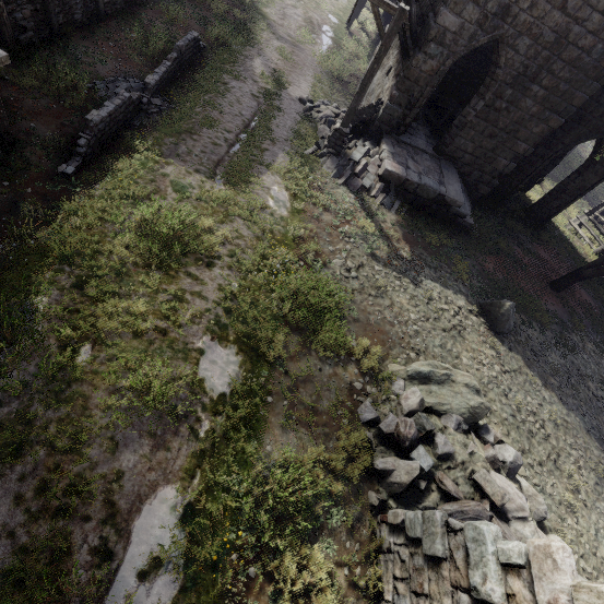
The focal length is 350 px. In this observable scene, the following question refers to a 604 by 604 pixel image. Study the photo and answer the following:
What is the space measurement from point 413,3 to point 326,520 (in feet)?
45.7

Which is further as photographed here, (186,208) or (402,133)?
(402,133)

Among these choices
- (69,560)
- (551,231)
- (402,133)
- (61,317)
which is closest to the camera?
(69,560)

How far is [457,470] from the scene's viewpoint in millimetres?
6718

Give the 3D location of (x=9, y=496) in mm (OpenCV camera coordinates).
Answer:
(-3623, 2406, 4351)

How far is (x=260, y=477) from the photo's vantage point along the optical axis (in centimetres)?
570

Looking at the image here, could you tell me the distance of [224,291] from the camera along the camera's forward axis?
7.47 meters

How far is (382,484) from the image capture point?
21.1 feet

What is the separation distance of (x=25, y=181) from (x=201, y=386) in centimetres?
573

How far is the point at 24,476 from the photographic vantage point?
4.52 metres

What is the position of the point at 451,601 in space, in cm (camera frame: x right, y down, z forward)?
(180, 359, 420)

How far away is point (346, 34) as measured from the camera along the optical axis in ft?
73.8

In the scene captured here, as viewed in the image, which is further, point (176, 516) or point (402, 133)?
point (402, 133)

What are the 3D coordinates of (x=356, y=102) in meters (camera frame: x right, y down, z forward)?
(1.78, -6.50, 11.35)

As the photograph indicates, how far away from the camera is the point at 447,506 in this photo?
6189 millimetres

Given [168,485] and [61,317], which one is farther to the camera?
[61,317]

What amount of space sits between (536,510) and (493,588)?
4884 mm

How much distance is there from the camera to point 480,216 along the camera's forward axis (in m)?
15.6

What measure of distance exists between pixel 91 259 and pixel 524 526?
958 cm

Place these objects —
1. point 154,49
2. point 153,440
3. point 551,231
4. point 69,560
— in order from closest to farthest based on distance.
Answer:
1. point 69,560
2. point 153,440
3. point 154,49
4. point 551,231

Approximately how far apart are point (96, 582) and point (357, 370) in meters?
5.46

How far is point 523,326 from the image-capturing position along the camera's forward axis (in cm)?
1192

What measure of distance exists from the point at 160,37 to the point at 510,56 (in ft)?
38.0
